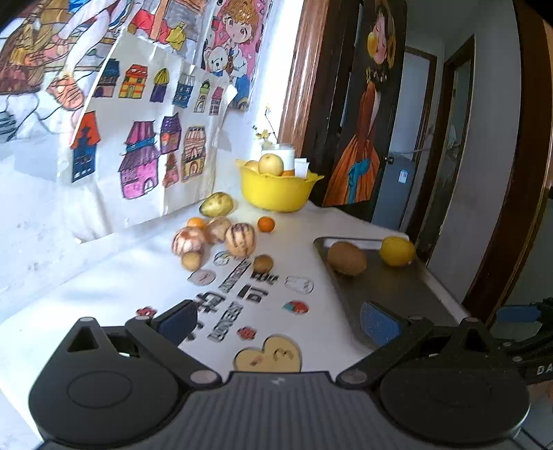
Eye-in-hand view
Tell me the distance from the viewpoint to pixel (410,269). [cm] 43.3 cm
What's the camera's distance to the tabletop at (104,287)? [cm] 24.8 cm
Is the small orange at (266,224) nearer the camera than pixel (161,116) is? no
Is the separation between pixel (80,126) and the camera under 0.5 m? yes
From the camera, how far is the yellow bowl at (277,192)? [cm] 56.5 cm
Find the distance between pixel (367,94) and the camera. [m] 1.006 m
